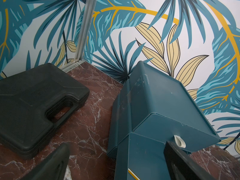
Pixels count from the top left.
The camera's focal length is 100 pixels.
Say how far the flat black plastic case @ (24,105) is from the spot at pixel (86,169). Approximately 8.5 inches.
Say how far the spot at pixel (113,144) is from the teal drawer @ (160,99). Approximately 6.6 inches.
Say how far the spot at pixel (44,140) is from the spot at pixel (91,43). Approximately 19.8 inches.
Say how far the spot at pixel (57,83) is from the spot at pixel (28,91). Approximately 3.0 inches.
